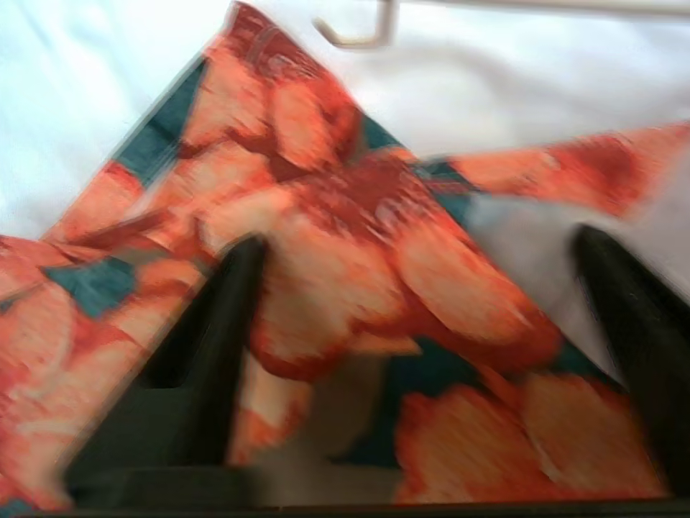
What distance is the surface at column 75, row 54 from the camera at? The surface at column 75, row 54 sits about 19.0 centimeters away.
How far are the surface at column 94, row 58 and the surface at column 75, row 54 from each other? Just about 0.8 centimeters.
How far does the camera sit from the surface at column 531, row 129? I'd say 16.6 centimeters.
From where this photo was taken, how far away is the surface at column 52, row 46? 19.1 centimeters or so.
